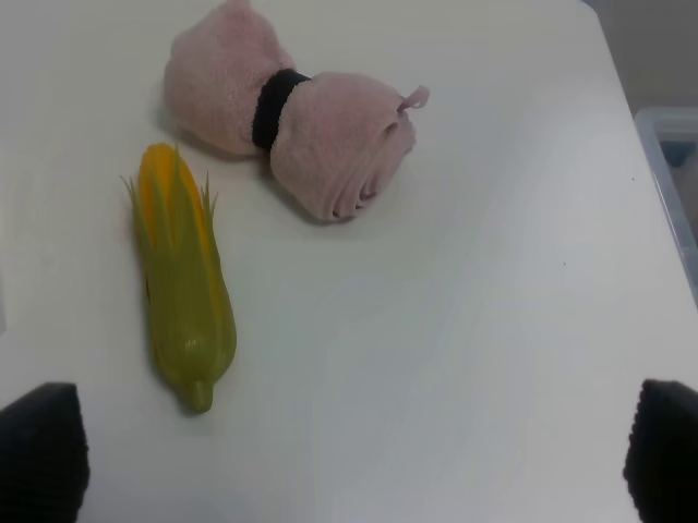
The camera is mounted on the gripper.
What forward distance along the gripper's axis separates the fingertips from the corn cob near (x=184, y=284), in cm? 25.8 cm more.
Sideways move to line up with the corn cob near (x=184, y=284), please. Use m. Best guess: 0.092 m left.
